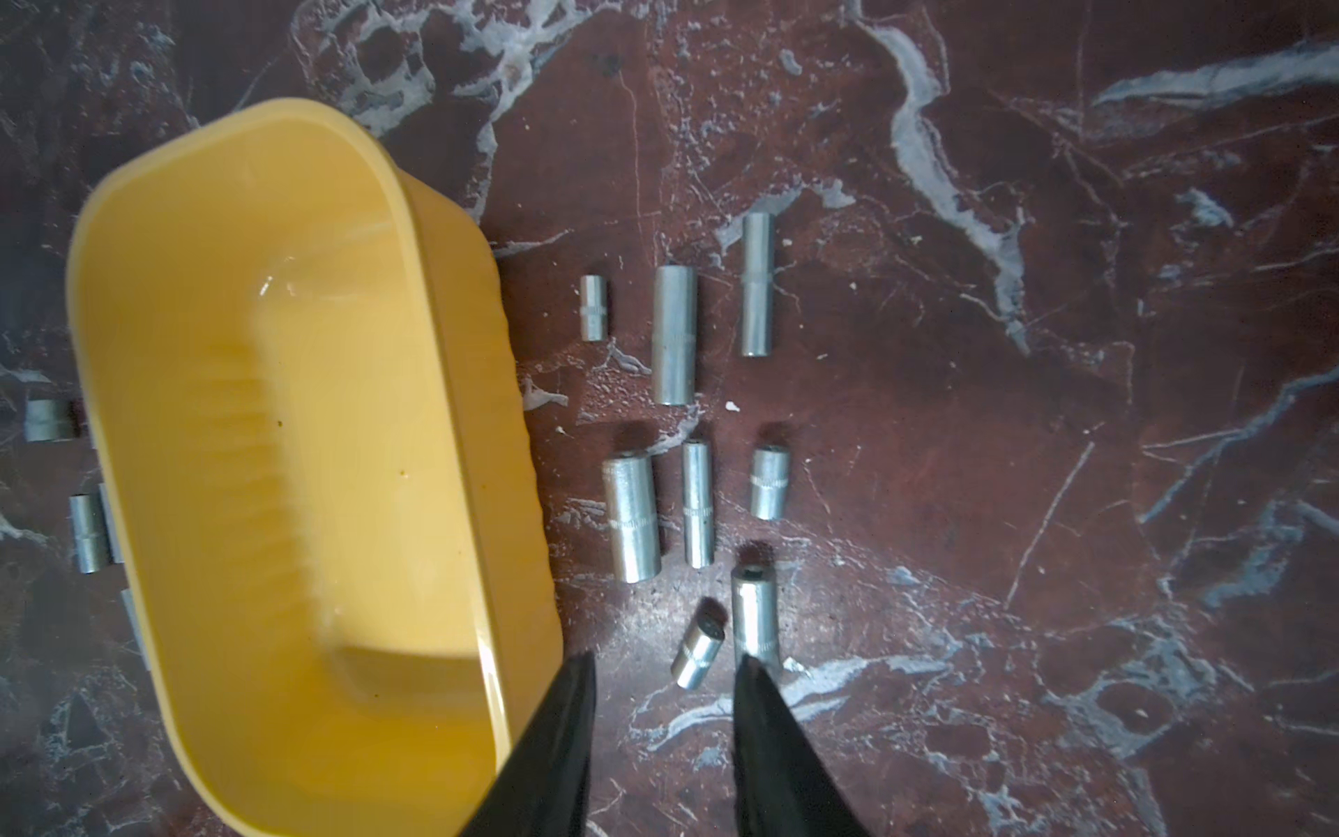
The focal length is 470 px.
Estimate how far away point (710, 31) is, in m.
0.17
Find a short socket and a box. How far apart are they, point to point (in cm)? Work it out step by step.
Short socket: pixel (700, 649), depth ≈ 18.9 cm
Box: pixel (289, 450), depth ≈ 24.0 cm
Offset in the image plane ≈ 21.8 cm
Depth offset = 24.0 − 18.9 = 5.1 cm
Distance = √(offset in the image plane² + depth offset²) = √(21.8² + 5.1²) = 22.4 cm
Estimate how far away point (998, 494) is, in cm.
16.7
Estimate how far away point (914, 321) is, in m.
0.17
